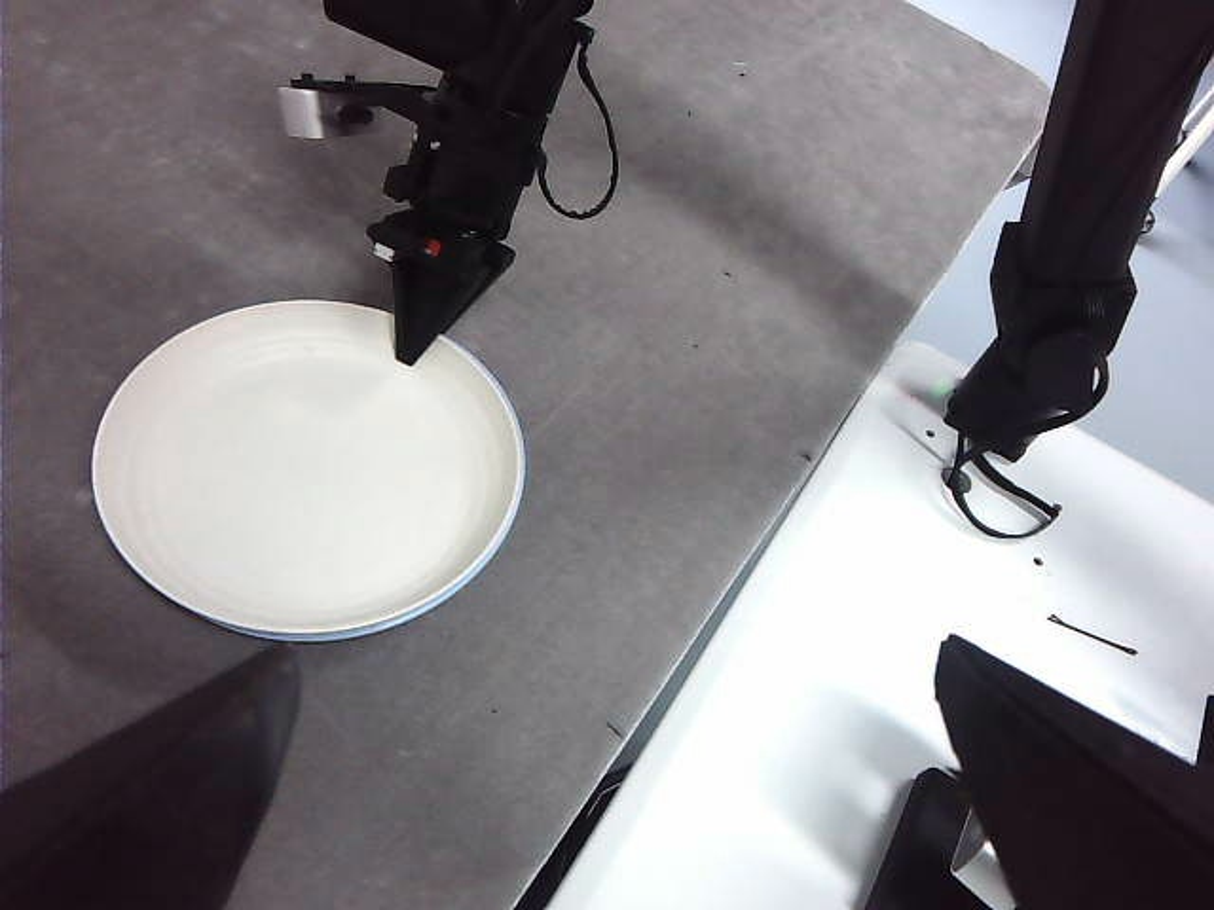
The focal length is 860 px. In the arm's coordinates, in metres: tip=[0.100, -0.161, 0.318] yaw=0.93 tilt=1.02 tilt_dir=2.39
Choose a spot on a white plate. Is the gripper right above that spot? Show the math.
White plate: at (306, 465)
Where the gripper would land: below the image
Offset right in the image ≈ -0.127 m
Offset up in the image ≈ 0.229 m
Image right, in the arm's axes = (cos(yaw), sin(yaw)) = (cos(0.93), sin(0.93)) = (0.598, 0.802)
Image up, in the arm's axes = (-sin(yaw), cos(yaw)) = (-0.802, 0.598)
Move = offset right * image right + offset up * image up = -0.127 * (0.598, 0.802) + 0.229 * (-0.802, 0.598) = (-0.260, 0.035) m
Target = tip + move = (0.100, -0.161) + (-0.260, 0.035) = (-0.160, -0.126) m
Distance to move = sqrt((-0.260)^2 + 0.035^2) = 0.262 m
Lined up (within 0.02 m)? 0.262 >= 0.02, so no
